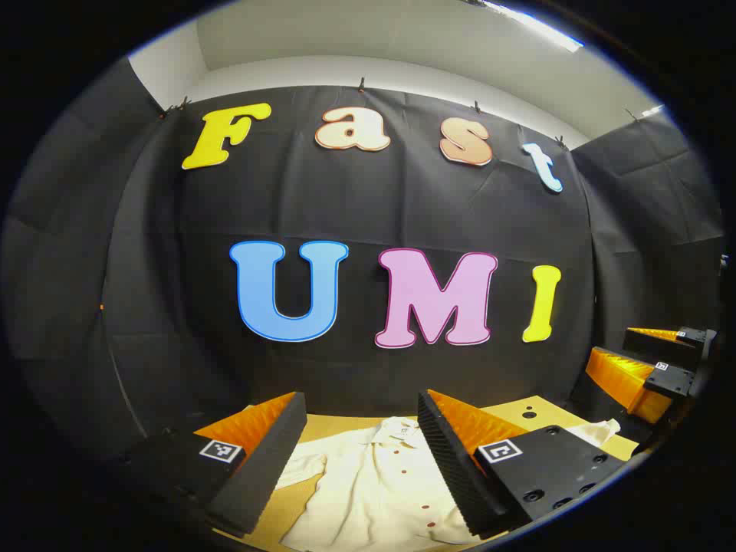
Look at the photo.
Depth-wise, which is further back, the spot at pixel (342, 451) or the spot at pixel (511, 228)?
The spot at pixel (511, 228)

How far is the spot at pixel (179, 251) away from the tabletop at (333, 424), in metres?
~0.77 meters

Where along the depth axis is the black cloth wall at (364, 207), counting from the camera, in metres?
~0.65 meters

